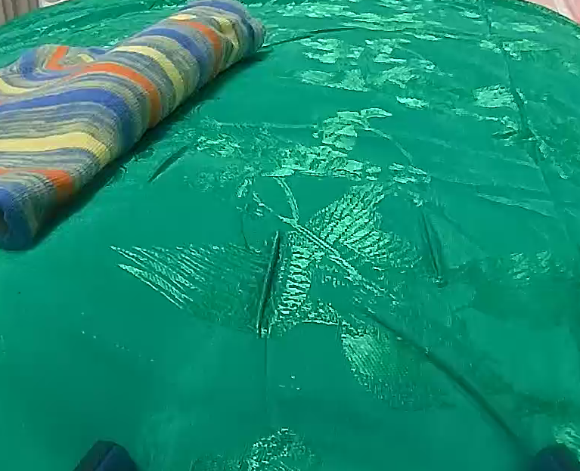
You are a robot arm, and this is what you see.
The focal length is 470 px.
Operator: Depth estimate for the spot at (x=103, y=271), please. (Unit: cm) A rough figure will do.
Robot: approximately 14cm
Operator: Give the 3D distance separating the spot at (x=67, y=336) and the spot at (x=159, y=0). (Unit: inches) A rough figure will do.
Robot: approximately 29in
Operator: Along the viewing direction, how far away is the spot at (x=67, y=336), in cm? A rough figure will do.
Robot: approximately 12cm
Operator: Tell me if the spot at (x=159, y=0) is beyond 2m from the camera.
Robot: no
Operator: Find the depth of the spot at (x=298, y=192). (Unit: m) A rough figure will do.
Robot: approximately 0.18m
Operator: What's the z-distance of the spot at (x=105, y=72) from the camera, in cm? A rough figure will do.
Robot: approximately 21cm
